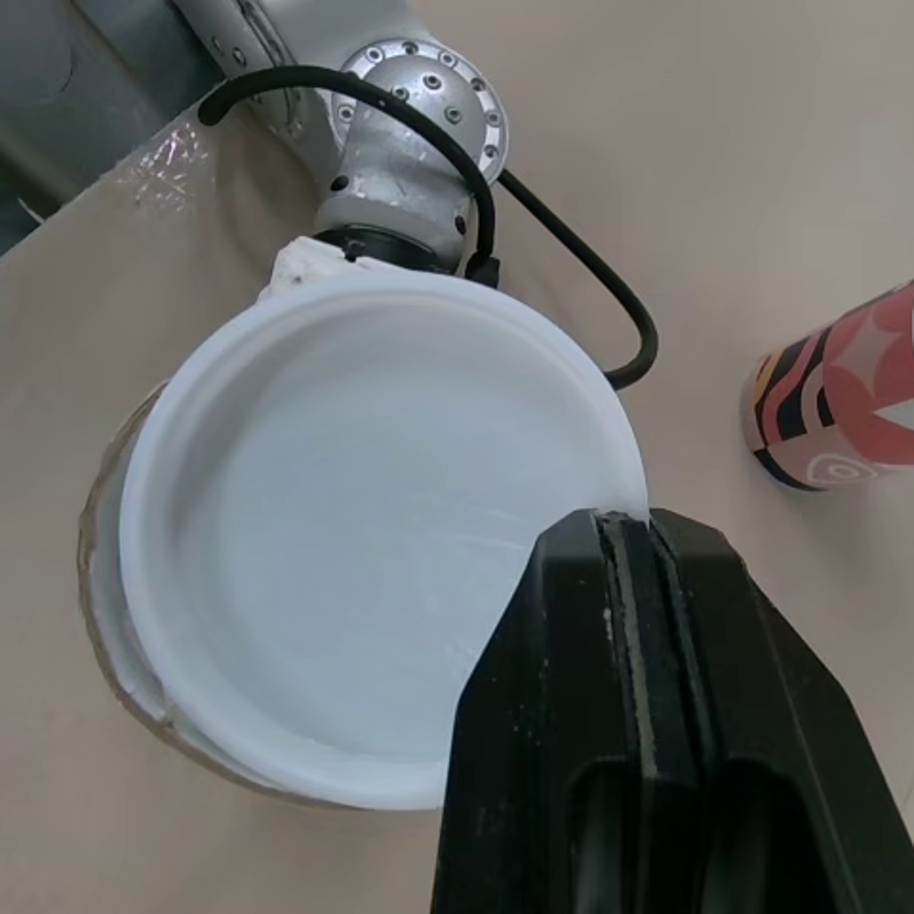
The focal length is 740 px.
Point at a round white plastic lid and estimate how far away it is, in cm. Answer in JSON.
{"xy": [353, 467], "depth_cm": 10.3}
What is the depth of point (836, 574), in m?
0.311
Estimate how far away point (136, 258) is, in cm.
23.3
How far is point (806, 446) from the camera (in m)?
0.281
